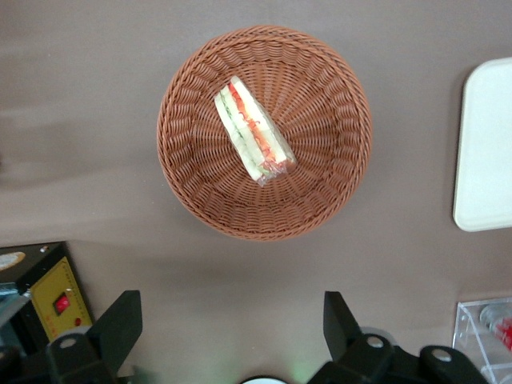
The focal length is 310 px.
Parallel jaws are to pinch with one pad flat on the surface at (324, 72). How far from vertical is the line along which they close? 64 degrees
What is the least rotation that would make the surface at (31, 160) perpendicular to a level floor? 90 degrees
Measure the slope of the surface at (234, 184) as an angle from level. 3 degrees
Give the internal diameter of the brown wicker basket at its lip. 27 cm
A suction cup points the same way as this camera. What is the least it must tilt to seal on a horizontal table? 20 degrees
